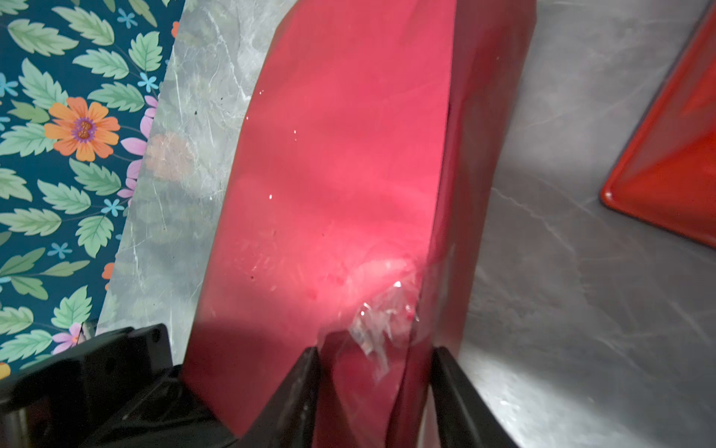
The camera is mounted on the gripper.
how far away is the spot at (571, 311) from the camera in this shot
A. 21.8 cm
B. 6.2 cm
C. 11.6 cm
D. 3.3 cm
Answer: C
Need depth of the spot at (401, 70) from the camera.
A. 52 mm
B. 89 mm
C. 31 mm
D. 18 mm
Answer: B
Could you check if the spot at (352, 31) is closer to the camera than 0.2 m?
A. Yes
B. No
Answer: A
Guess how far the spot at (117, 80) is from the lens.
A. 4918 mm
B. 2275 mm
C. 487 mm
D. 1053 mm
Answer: C
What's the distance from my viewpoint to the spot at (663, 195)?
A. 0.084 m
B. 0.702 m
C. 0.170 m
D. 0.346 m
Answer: A
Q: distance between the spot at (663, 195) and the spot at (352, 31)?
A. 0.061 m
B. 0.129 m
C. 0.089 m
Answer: B
